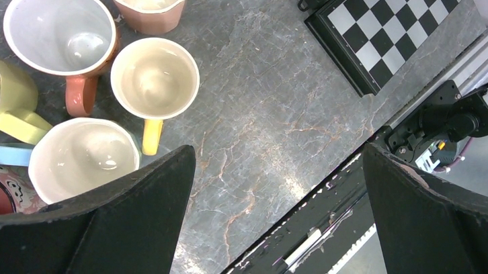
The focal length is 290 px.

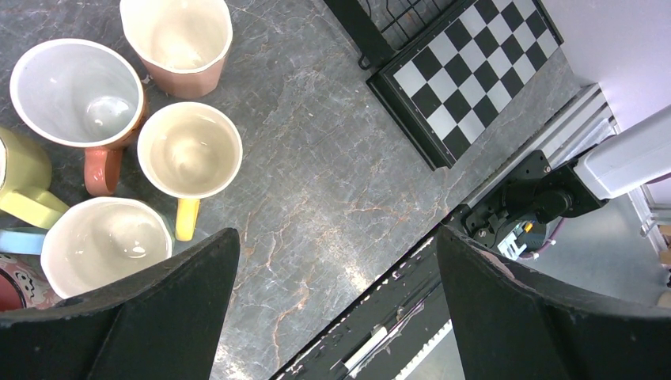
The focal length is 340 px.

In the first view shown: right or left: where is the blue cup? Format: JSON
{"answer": "left"}
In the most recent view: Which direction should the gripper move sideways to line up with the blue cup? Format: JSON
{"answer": "left"}
